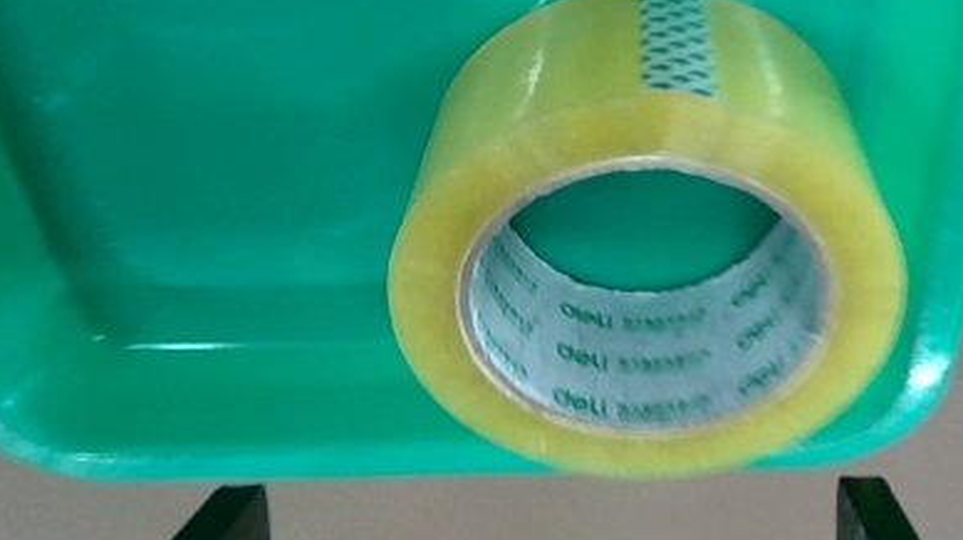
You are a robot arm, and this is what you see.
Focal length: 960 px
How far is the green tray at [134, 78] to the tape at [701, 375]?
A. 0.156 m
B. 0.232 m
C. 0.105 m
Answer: A
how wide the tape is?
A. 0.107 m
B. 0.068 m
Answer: A
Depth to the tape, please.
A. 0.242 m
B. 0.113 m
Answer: A
